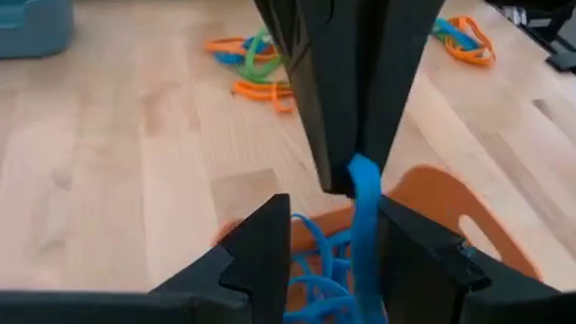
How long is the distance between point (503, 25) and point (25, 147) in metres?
0.538

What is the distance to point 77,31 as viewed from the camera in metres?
0.390

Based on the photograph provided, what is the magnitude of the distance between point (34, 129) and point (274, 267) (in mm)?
300

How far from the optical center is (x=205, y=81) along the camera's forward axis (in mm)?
360

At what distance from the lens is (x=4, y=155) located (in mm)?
283

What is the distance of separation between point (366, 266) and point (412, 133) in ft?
0.872

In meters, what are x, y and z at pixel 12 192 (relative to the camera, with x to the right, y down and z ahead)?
(-0.185, 0.020, 0.265)

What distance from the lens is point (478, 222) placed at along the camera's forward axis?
222 mm

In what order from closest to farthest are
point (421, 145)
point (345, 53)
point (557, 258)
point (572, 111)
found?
point (345, 53), point (557, 258), point (421, 145), point (572, 111)

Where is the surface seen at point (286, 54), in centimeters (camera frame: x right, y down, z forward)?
(0.0, -2.9, 10.6)

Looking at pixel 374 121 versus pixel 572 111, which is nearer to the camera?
pixel 374 121

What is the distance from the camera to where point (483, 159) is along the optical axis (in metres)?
0.327

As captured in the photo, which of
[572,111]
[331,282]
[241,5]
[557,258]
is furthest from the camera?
[241,5]

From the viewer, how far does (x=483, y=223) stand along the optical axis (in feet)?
0.719

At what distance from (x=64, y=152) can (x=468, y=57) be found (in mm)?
401

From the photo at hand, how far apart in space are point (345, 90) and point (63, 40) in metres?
0.366

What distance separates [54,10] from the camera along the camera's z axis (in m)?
0.336

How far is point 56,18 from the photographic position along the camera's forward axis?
0.342 metres

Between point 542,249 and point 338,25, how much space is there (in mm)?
270

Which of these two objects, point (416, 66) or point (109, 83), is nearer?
point (416, 66)

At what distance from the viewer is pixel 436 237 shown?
77mm

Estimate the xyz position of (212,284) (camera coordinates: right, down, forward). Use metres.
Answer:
(-0.012, 0.019, 0.061)

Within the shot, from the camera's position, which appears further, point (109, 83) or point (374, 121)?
point (109, 83)
